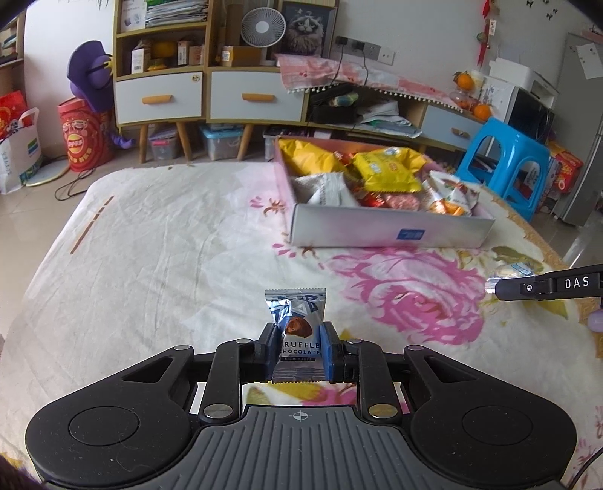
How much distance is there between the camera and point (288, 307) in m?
0.144

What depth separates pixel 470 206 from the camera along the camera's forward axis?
310mm

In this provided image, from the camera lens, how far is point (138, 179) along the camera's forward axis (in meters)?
0.329

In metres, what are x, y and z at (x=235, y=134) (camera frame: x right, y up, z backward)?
(-0.275, 0.525, -1.065)

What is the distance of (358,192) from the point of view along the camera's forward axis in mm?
297

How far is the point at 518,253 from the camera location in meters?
0.331

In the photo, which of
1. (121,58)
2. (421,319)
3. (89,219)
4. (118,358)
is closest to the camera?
(118,358)

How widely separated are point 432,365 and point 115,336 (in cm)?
20.6

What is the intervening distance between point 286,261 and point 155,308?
12.3cm

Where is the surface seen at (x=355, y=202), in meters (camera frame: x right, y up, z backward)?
(0.051, 0.057, -0.265)

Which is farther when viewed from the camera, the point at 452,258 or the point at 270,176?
the point at 270,176

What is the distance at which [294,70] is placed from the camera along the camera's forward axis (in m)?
0.882

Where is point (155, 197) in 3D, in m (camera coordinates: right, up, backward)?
(-0.178, 0.077, -0.304)

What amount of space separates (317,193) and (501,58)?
1.678 metres

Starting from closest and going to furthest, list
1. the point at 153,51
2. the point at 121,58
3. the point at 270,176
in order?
the point at 270,176
the point at 121,58
the point at 153,51

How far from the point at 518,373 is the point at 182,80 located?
3.876ft

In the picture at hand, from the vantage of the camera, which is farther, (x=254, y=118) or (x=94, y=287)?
(x=254, y=118)

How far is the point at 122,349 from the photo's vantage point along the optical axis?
0.166 meters

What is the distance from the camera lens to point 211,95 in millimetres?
889

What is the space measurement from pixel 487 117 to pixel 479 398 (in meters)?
1.646

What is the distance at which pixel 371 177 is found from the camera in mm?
290

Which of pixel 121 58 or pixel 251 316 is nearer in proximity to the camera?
pixel 251 316

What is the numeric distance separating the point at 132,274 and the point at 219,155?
102.5 centimetres
